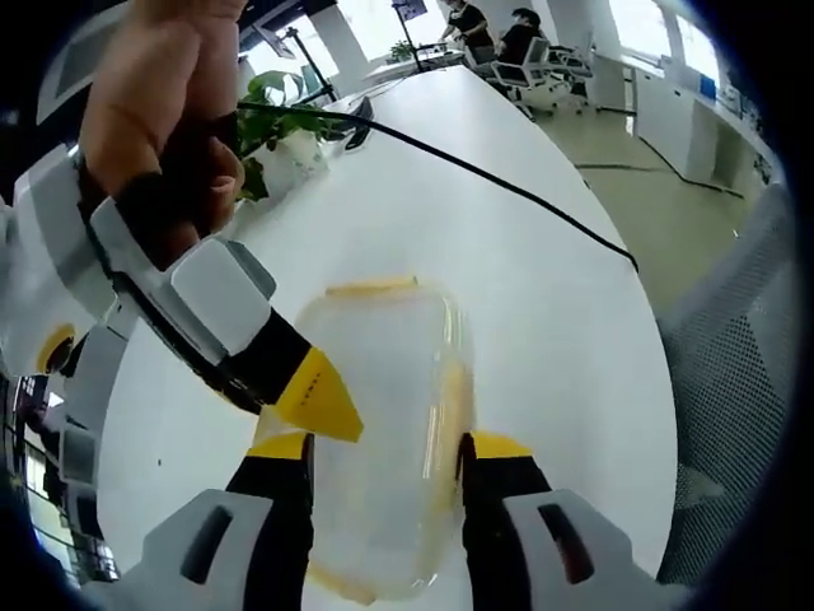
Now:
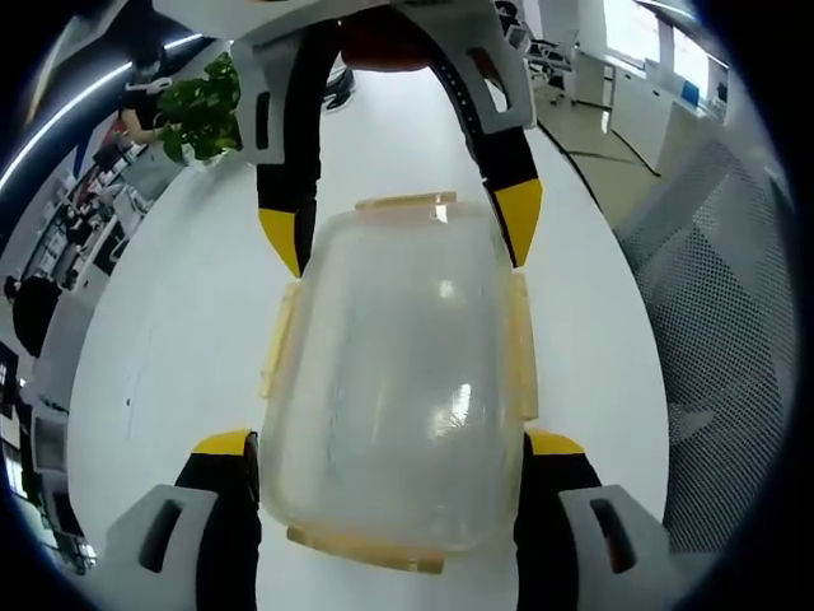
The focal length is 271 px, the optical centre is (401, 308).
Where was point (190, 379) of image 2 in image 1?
[217, 463]
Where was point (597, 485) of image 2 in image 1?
on the gripper
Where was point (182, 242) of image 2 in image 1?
hidden
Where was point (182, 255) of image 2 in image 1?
hidden
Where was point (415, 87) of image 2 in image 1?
[435, 118]
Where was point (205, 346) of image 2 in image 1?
[229, 436]
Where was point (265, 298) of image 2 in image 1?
hidden
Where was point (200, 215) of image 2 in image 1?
hidden
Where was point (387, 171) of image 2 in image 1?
[405, 246]
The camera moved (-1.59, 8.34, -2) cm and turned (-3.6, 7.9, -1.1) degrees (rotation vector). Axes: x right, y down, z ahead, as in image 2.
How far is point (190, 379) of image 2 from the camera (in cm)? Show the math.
Match in image 1: (217, 463)
Lens distortion: too large to triangulate
Depth by eye ≈ 21.6 cm
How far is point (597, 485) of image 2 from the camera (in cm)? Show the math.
Match in image 1: it moves with the camera, so can't triangulate
Depth by eye ≈ 5.5 cm
